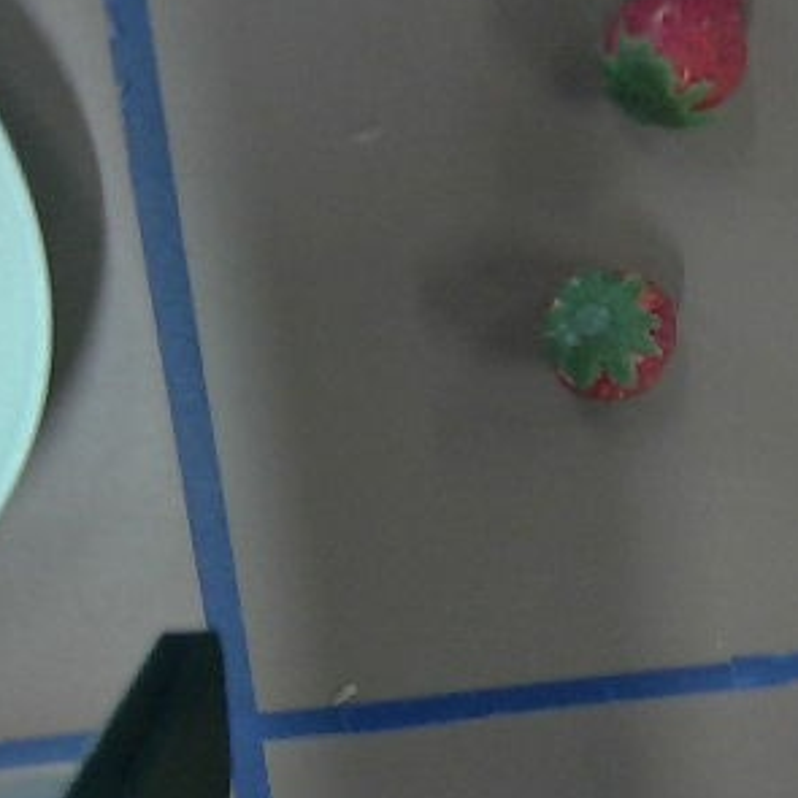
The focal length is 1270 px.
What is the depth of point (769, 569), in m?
0.342
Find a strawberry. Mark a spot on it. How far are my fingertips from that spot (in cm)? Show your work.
Where the fingertips would meet: at (602, 649), depth: about 15.9 cm
Strawberry: at (680, 36), depth: about 26.2 cm
Forward = object depth - fingertip depth = 26.2 - 15.9 = 10.3 cm
Right of the fingertips: about 2.4 cm
Down from the fingertips: about -10.2 cm
Straight-line distance = sqrt(forward^2 + right^2 + down^2) = sqrt(10.3^2 + 2.4^2 + (-10.2)^2) = 14.7 cm
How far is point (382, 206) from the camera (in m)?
0.300
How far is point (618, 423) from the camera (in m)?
0.324
